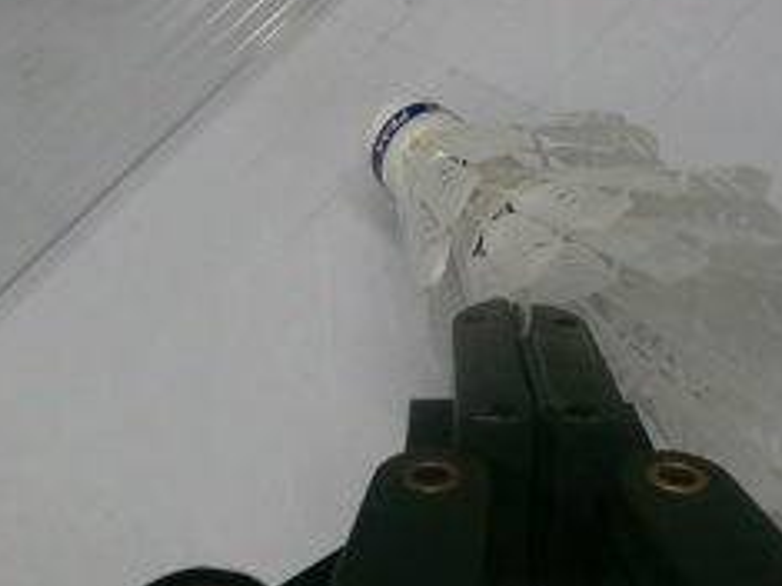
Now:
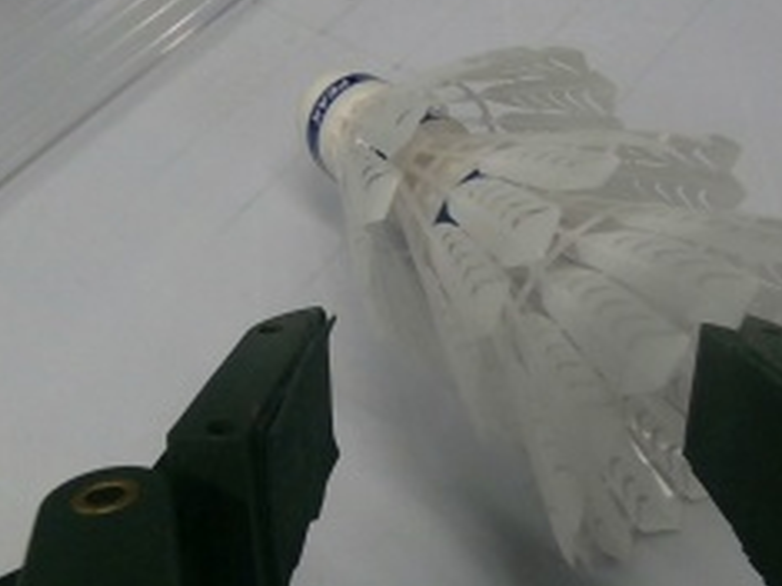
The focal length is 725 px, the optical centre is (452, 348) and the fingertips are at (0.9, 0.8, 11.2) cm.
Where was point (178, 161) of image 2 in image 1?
[253, 172]
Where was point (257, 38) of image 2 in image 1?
[324, 47]
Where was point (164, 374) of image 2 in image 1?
[247, 374]
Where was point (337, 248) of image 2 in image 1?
[394, 258]
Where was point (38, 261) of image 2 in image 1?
[135, 268]
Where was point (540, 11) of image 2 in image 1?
[593, 10]
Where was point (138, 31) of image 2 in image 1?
[217, 44]
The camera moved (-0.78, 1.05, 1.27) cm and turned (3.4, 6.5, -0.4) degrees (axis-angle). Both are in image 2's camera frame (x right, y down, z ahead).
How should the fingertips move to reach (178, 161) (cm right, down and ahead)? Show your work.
Same point in image 1: (253, 172)
Lens distortion: small
Without the rotation = (253, 172) rotated by (-3.4, -6.5, 0.4) degrees = (166, 209)
Parallax in y = 209 - 161 = 48 px
Pixels from centre = 209 - 348 = -139 px
Depth = (focal length · move down - pixels from centre · move ahead) / parallax = (725 · 1.05 - (-139) · 1.27) / 48 = (761.25 - (-176.53)) / 48 = 937.78 / 48 = 19.5 cm
Right of the camera = (x - centre x) · depth / focal length = (178 - 452) · 19.5 / 725 = -7.4 cm
Down from the camera = (y - centre y) · depth / focal length = (161 - 348) · 19.5 / 725 = -5.0 cm
From the fingertips = (right, down, depth) - fingertips = (-7.4, -5.0, 19.5) - (0.9, 0.8, 11.2) = (-8.3, -5.8, 8.3) cm
Between the fingers? no
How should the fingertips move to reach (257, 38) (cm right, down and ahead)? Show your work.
Same point in image 1: (324, 47)
Lens distortion: small
Without the rotation = (324, 47) rotated by (-3.4, -6.5, 0.4) degrees = (243, 88)
Parallax in y = 88 - 38 = 50 px
Pixels from centre = 88 - 348 = -260 px
Depth = (focal length · move down - pixels from centre · move ahead) / parallax = (725 · 1.05 - (-260) · 1.27) / 50 = (761.25 - (-330.2)) / 50 = 1091.45 / 50 = 21.8 cm
Right of the camera = (x - centre x) · depth / focal length = (257 - 452) · 21.8 / 725 = -5.9 cm
Down from the camera = (y - centre y) · depth / focal length = (38 - 348) · 21.8 / 725 = -9.3 cm
From the fingertips = (right, down, depth) - fingertips = (-5.9, -9.3, 21.8) - (0.9, 0.8, 11.2) = (-6.8, -10.1, 10.6) cm
Between the fingers? no
